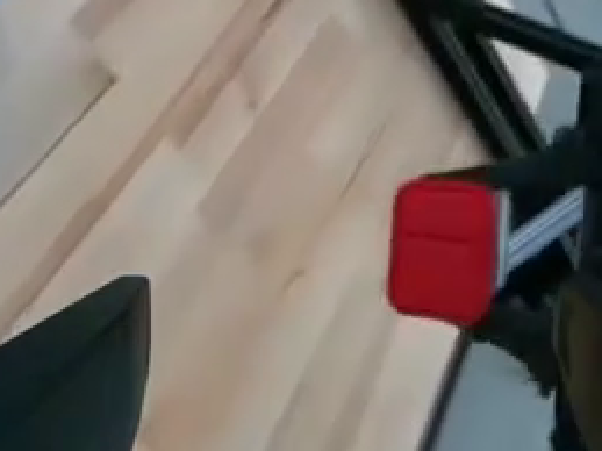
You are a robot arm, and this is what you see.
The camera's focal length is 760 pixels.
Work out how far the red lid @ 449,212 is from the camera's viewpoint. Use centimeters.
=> 35.2
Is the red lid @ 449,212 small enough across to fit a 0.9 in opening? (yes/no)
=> No
